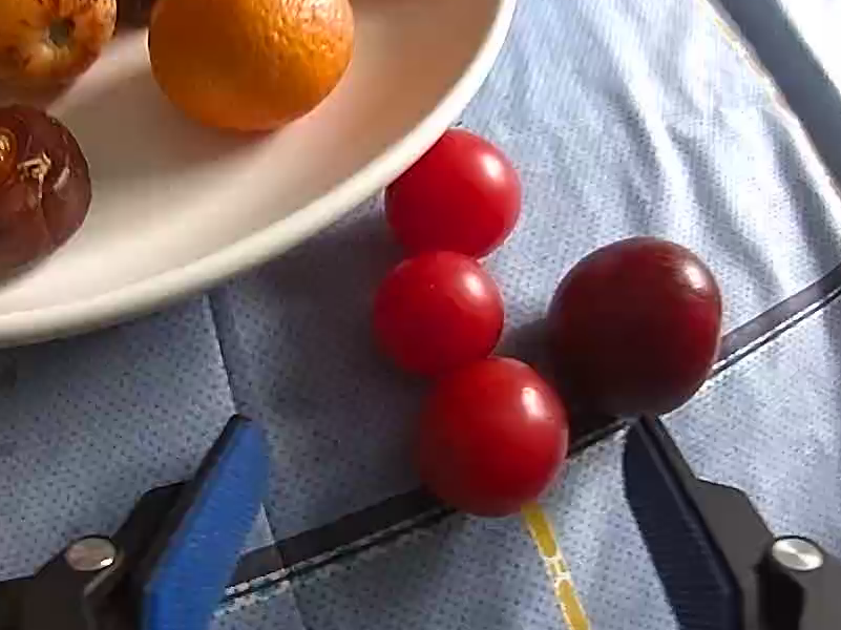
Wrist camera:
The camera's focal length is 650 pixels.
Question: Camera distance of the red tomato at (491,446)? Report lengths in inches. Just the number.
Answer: 4.4

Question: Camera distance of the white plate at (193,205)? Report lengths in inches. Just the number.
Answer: 5.3

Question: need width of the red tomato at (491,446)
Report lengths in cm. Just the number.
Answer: 2.8

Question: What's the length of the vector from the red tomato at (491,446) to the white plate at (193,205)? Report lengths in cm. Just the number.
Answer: 8.2

